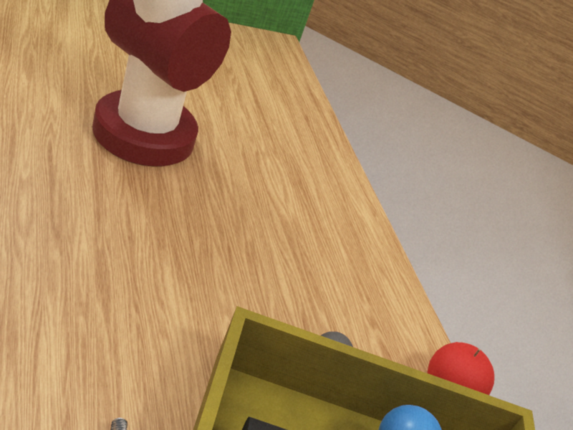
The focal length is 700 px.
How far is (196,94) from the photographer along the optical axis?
1078mm

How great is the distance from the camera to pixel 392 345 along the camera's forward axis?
2.592 ft

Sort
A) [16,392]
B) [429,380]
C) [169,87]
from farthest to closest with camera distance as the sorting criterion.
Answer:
[169,87]
[429,380]
[16,392]

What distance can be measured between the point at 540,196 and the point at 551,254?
38.3 cm

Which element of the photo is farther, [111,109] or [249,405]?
[111,109]

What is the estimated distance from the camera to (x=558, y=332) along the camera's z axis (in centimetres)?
214.4

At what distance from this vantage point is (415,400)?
0.673m

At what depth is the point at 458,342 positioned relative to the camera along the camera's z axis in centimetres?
74.2

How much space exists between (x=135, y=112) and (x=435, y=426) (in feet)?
1.723

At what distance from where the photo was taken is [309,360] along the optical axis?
0.665 metres

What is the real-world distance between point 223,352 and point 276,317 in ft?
0.542

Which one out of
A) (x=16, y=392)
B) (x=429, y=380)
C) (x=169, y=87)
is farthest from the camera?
(x=169, y=87)

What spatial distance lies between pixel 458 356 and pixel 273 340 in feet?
0.659

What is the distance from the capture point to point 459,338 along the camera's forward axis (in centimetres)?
197.9

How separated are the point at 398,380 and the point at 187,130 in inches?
17.57

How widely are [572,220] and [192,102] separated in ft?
6.870

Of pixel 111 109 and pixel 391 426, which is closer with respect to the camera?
pixel 391 426

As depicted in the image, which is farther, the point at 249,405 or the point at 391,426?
the point at 249,405

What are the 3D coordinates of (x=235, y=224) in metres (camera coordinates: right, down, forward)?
(-0.063, 0.012, 0.867)

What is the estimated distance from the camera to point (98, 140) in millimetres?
900

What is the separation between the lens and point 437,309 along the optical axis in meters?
2.049

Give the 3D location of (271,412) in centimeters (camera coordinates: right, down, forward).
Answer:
(-1.5, 18.7, 66.4)

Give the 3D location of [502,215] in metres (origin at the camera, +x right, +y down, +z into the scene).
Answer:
(0.795, 0.001, 2.584)
